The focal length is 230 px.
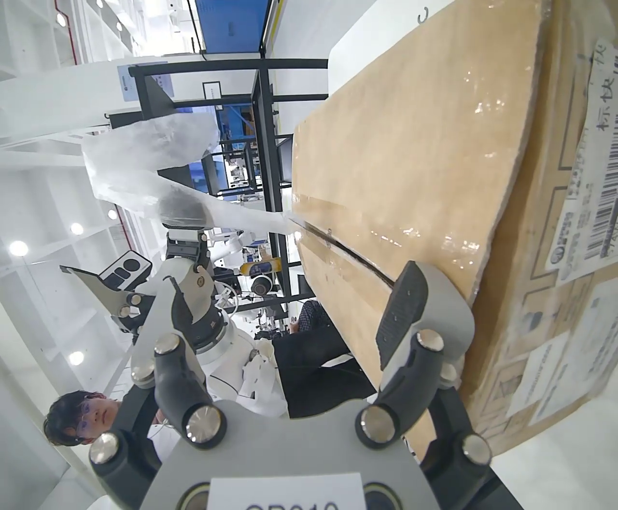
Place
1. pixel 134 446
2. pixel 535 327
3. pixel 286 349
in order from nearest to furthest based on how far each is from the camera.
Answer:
pixel 134 446 → pixel 535 327 → pixel 286 349

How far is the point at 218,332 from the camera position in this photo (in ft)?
0.876

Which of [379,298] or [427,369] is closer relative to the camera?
[427,369]

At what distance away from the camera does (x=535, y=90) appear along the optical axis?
0.058 meters

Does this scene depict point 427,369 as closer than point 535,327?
Yes

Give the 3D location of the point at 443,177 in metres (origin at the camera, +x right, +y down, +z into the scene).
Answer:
(0.056, -0.031, 0.090)

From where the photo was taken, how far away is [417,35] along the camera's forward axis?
3.72 inches

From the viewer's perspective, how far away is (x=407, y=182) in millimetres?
110

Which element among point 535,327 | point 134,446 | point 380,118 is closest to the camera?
point 134,446

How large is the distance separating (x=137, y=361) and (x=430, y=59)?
16.1 centimetres

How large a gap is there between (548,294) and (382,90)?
0.121 metres

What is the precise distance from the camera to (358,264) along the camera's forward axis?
17.1 cm

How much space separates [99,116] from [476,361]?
4.527 m

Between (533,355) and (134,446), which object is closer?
(134,446)

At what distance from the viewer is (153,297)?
8.19 inches

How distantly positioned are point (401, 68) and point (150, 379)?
0.165m

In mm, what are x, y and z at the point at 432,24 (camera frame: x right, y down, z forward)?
(53, -94, 86)

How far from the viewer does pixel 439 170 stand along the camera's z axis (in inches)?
3.59

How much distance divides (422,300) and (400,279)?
17mm

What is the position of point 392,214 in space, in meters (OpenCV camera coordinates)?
(0.048, -0.022, 0.124)

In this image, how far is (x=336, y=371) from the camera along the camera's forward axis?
77.1 cm

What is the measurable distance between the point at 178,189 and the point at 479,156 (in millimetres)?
242

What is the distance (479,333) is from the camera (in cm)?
9.6
